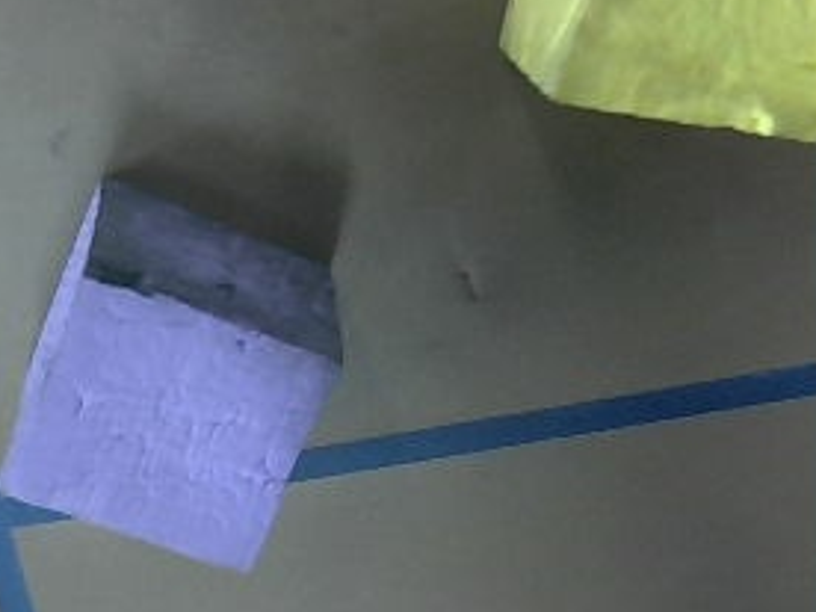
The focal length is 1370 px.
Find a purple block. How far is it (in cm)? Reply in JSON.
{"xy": [175, 406], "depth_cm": 29.6}
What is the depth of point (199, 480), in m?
0.303
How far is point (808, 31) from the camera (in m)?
0.269
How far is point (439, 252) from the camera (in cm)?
34.7
